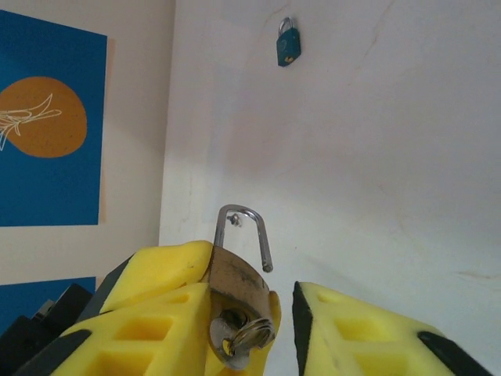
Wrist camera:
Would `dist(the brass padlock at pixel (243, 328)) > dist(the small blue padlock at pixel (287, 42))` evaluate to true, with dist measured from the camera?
no
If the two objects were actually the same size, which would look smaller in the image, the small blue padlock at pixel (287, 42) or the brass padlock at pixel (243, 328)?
the small blue padlock
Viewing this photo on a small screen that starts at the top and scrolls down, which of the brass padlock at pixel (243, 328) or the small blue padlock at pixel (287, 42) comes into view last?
the brass padlock
